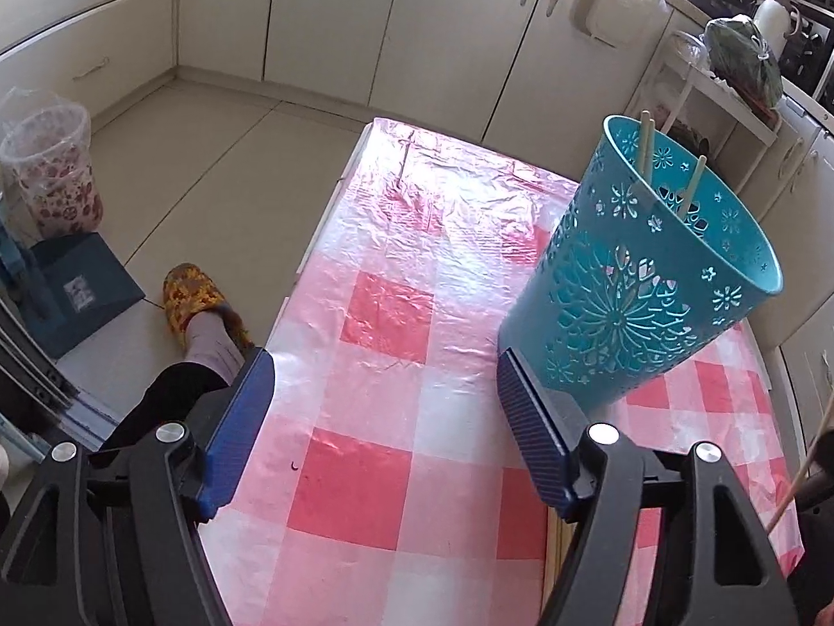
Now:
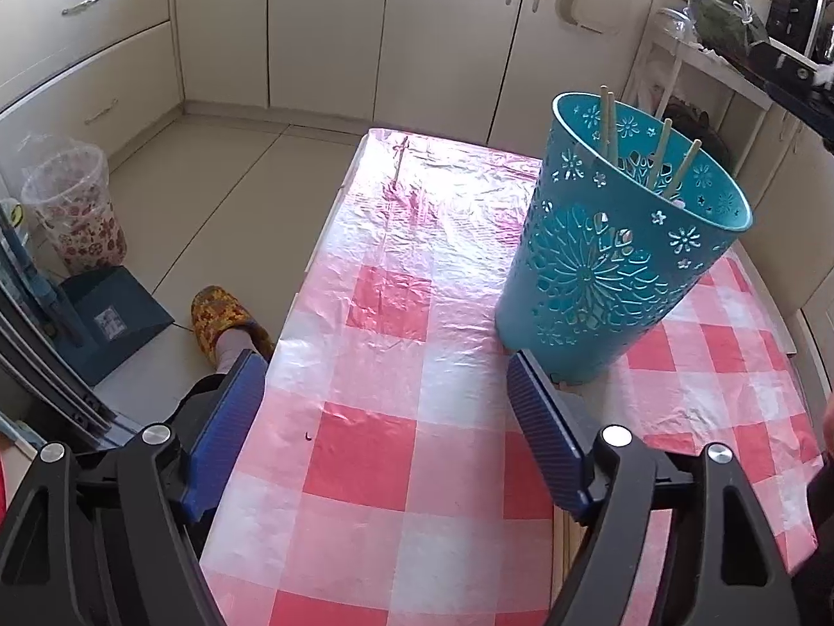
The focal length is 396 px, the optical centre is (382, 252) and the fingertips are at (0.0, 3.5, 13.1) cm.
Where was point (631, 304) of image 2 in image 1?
[655, 353]
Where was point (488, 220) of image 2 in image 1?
[494, 231]
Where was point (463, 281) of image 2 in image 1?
[466, 298]
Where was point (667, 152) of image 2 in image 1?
[697, 190]
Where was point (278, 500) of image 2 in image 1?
[261, 535]
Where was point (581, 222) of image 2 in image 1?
[623, 265]
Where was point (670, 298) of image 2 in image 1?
[694, 349]
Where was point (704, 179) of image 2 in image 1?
[732, 224]
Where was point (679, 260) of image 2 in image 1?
[715, 317]
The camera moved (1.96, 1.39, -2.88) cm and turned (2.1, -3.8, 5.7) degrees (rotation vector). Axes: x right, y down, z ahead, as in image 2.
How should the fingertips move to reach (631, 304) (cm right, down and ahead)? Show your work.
Same point in image 1: (655, 353)
Lens distortion: too large to triangulate
Depth ≈ 17.2 cm
Right of the camera ≈ 12.7 cm
Down from the camera ≈ 2.7 cm
Offset = (right, down, depth) - fingertips = (12.7, 2.7, 17.2) - (0.0, 3.5, 13.1) = (12.7, -0.8, 4.1) cm
Would closing now pinch that exact spot? no
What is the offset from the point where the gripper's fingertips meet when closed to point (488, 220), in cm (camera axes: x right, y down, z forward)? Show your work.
Same point in image 1: (494, 231)
Lens distortion: small
Without the rotation = (494, 231) rotated by (-2.1, 3.8, -5.7) degrees = (521, 233)
Shift in x = 521 - 488 = 33 px
Pixels from centre = 521 - 382 = 139 px
Depth = (focal length · move right - pixels from centre · move ahead) / shift = (396 · 1.96 - 139 · (-2.88)) / 33 = (776.16 - (-400.32)) / 33 = 1176.48 / 33 = 35.7 cm
Right of the camera ≈ 9.8 cm
Down from the camera ≈ -3.0 cm
Offset = (right, down, depth) - fingertips = (9.8, -3.0, 35.7) - (0.0, 3.5, 13.1) = (9.8, -6.5, 22.6) cm
Would closing now pinch that exact spot? no
